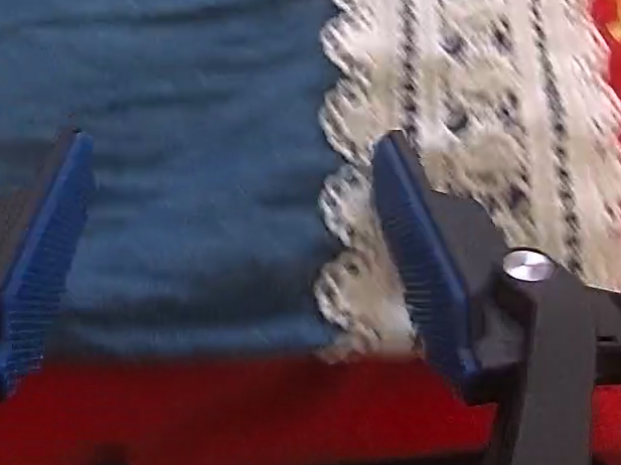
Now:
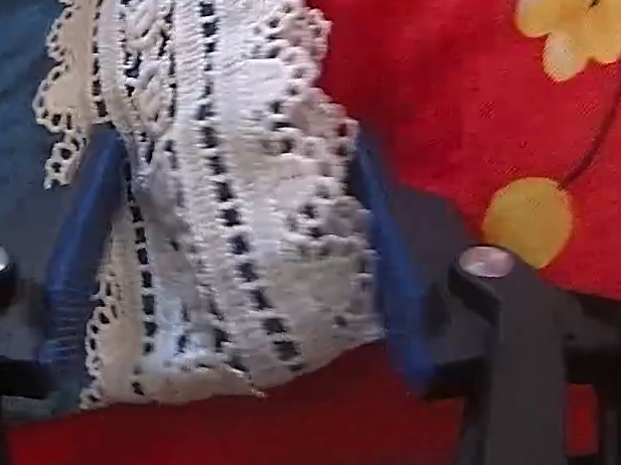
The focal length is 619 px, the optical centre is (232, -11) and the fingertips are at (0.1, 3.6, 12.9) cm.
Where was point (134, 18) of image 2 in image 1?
[456, 4]
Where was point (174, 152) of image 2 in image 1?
[523, 133]
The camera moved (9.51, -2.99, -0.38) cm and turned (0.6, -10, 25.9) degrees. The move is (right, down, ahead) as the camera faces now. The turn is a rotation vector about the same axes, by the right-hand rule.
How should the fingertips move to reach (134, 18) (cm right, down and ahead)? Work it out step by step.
In image 1: (456, 4)
Lens distortion: small
Corrected for the turn = (456, 4) rotated by (-0.6, 10, -25.9) degrees = (568, -121)
Disparity in x = 568 - 134 = 434 px
Pixels from centre = 568 - 232 = 336 px
Depth = (focal length * move right - pixels from centre * move ahead) / disparity = (619 * 9.51 - 336 * (-0.38)) / 434 = (5886.69 - (-127.68)) / 434 = 6014.37 / 434 = 13.9 cm
Right of the camera = (x - centre x) * depth / focal length = (134 - 232) * 13.9 / 619 = -2.2 cm
Down from the camera = (y - centre y) * depth / focal length = (18 - (-11)) * 13.9 / 619 = 0.7 cm
From the fingertips = (right, down, depth) - fingertips = (-2.2, 0.7, 13.9) - (0.1, 3.6, 12.9) = (-2.3, -2.9, 1.0) cm
If I closed now, would that point be between the fingertips? no
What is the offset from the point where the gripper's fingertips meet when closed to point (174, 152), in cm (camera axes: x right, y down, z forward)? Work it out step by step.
In image 1: (523, 133)
Lens distortion: too large to triangulate
Depth ≈ 10.8 cm
Right of the camera = (x - centre x) * depth / focal length = (174 - 232) * 10.8 / 619 = -1.0 cm
Down from the camera = (y - centre y) * depth / focal length = (152 - (-11)) * 10.8 / 619 = 2.8 cm
From the fingertips = (right, down, depth) - fingertips = (-1.0, 2.8, 10.8) - (0.1, 3.6, 12.9) = (-1.1, -0.8, -2.1) cm
If I closed now, would that point be between the fingertips? maybe
